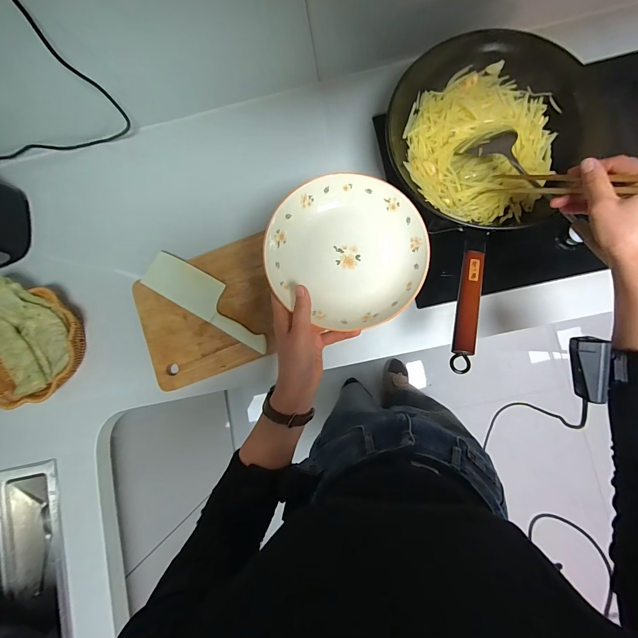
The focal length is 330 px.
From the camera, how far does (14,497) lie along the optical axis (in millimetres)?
971

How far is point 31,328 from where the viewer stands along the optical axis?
72.2 cm

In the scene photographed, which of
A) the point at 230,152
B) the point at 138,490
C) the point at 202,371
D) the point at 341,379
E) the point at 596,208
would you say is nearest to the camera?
the point at 596,208

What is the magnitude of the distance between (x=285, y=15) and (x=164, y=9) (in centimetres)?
34.7

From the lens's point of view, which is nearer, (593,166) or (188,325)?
(593,166)

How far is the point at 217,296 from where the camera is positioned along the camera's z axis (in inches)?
26.87

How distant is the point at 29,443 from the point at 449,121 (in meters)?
1.551

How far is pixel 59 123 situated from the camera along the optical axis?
80.6cm

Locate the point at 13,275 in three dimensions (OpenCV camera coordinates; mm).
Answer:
(-740, -108, 836)

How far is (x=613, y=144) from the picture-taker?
0.634m

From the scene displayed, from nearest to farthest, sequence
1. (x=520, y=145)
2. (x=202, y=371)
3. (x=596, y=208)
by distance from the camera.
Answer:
(x=596, y=208) → (x=520, y=145) → (x=202, y=371)

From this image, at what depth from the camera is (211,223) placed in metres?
1.340

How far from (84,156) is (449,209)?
0.959 m

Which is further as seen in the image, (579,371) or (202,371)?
(202,371)

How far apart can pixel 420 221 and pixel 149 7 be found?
2.460 ft

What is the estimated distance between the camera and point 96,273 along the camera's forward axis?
106.3cm

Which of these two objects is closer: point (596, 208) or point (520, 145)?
point (596, 208)

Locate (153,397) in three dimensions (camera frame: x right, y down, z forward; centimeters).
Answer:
(-68.7, 32.6, 141.9)

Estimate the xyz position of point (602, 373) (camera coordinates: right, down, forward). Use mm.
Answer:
(309, 59, 337)

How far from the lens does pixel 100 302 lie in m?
1.114

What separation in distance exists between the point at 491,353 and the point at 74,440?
5.151 feet

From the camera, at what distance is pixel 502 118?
55.1 cm

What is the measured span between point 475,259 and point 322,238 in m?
0.227
